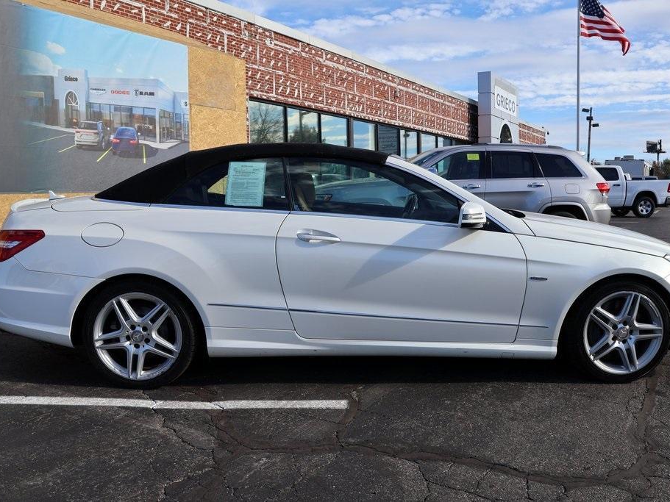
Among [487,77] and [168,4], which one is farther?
[487,77]

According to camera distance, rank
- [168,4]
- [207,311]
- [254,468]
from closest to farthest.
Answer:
[254,468], [207,311], [168,4]

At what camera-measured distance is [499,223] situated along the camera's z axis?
171 inches

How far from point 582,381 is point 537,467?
4.64 ft

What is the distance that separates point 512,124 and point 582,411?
103 ft

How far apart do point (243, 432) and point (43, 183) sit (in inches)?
290

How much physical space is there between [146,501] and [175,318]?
1.49 metres

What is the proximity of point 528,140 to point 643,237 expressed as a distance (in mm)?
36254

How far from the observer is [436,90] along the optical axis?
81.6 ft

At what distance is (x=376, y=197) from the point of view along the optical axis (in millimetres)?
4380

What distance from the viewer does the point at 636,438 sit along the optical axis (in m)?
3.58

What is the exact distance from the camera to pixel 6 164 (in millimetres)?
9297

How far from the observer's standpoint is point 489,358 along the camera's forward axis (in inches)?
190

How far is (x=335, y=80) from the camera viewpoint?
17.6 meters

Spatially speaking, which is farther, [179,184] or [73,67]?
[73,67]

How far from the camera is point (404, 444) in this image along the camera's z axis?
3.52 meters

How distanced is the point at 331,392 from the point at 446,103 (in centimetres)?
2311

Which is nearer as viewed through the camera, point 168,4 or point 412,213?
point 412,213

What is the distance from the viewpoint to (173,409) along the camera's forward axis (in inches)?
159

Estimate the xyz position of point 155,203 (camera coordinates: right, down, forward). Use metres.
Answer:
(-1.16, -0.31, 4.40)

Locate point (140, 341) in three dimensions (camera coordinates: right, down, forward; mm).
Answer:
(-1233, 575, 4314)

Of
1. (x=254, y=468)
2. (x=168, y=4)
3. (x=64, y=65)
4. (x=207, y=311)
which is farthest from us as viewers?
(x=168, y=4)

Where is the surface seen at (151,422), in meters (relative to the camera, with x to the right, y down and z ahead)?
(-1.04, 0.97, 3.83)
